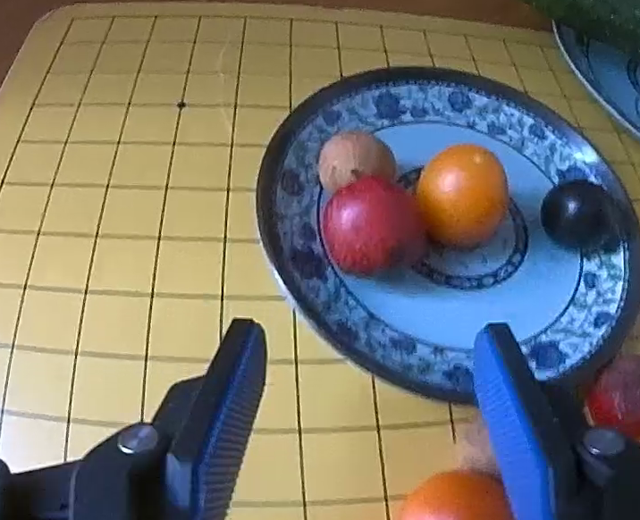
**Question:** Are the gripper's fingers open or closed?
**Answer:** Open

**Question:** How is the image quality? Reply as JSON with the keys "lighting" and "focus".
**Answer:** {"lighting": "bright enough to see clearly", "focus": "slightly soft"}

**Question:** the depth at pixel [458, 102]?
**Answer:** 23 centimetres

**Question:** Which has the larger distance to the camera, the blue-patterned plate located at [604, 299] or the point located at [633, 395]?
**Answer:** The blue-patterned plate

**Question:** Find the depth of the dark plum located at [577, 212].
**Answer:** 18 centimetres

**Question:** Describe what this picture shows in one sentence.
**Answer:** A gripper with two black and blue fingers is over a yellow board marked with a grid, where a blue and white patterned plate holds several round, fruit-like items.

